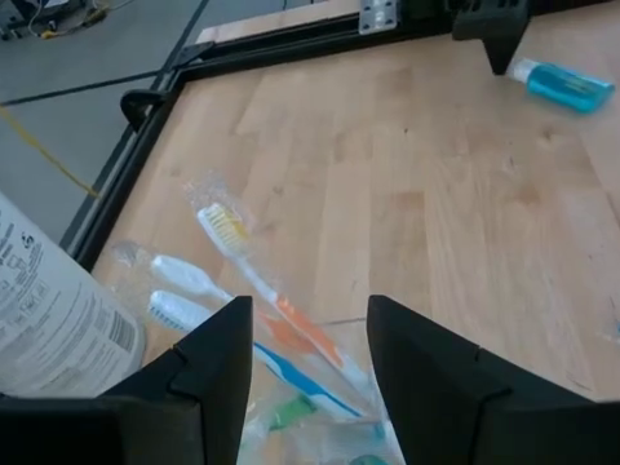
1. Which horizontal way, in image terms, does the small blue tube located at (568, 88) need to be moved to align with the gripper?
left
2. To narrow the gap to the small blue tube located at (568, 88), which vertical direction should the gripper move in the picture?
up
